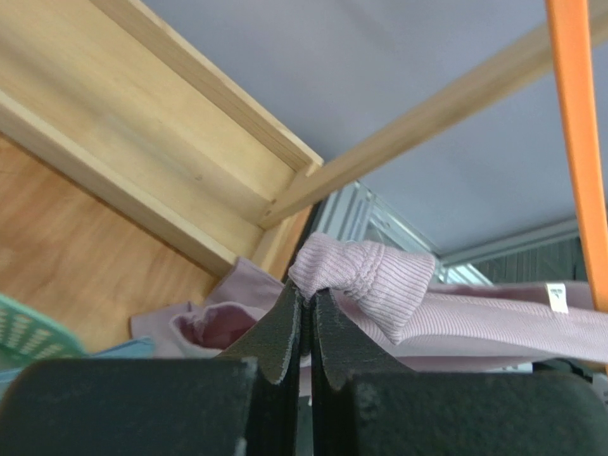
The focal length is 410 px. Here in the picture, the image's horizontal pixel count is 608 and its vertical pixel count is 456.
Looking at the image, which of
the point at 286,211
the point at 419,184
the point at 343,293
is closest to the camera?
the point at 343,293

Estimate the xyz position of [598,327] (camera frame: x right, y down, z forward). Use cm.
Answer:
(14.9, 5.1, 20.4)

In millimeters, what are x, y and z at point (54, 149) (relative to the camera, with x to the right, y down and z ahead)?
(-265, -84, 438)

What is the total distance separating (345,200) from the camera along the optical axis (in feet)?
2.395

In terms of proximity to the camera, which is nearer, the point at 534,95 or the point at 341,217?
the point at 534,95

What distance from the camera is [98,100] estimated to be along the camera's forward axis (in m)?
0.514

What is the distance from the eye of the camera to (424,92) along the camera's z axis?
1.861 feet

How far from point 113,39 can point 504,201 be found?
0.635 m

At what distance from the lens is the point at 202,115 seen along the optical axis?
596mm

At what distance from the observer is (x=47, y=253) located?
0.439 metres

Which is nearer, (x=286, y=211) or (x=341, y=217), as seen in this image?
(x=286, y=211)

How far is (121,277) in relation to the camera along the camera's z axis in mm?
475

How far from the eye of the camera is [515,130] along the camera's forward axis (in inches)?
22.36

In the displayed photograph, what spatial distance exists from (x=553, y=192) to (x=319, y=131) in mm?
380

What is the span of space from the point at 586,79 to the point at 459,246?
2.195 feet

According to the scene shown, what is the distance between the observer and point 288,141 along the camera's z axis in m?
0.631

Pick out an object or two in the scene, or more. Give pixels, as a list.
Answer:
- hanger (579, 142)

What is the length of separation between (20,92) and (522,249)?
77.4 centimetres
